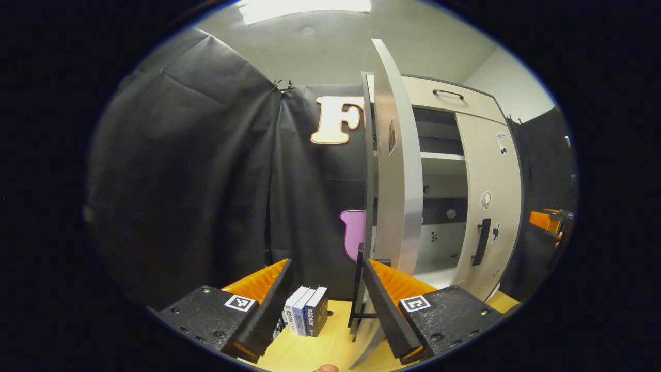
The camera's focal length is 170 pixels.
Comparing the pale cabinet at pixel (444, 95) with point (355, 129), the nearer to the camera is the pale cabinet at pixel (444, 95).
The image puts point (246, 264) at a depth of 492 mm.
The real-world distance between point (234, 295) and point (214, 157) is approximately 458 mm.
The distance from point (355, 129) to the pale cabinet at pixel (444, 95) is 426 mm.
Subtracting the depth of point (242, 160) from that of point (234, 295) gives -445 mm.
